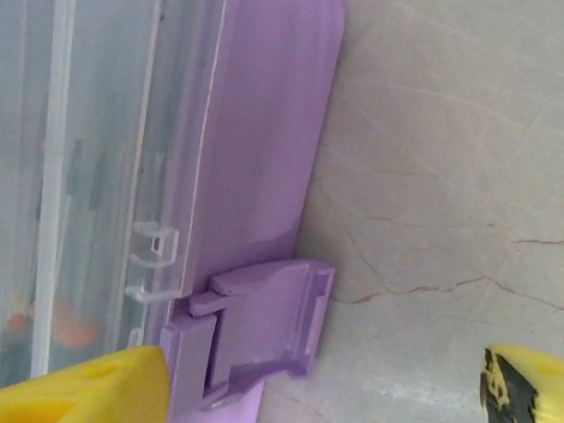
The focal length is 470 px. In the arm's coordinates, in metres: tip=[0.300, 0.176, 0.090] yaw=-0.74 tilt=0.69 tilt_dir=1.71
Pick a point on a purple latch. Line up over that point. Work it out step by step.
Purple latch: at (251, 330)
Where the gripper would land: (447, 287)
Offset right in the image ≈ -0.055 m
Offset up in the image ≈ -0.012 m
Image right, in the arm's axes = (cos(yaw), sin(yaw)) = (cos(-0.74), sin(-0.74)) = (0.738, -0.674)
Image up, in the arm's axes = (-sin(yaw), cos(yaw)) = (0.674, 0.738)
Move = offset right × image right + offset up × image up = -0.055 × (0.738, -0.674) + (-0.012) × (0.674, 0.738) = (-0.049, 0.028) m
Goal = tip + move = (0.300, 0.176) + (-0.049, 0.028) = (0.251, 0.204) m
Length of the move = √((-0.049)² + 0.028²) = 0.056 m
Already lined up (within 0.02 m)? 0.056 ≥ 0.02, so no
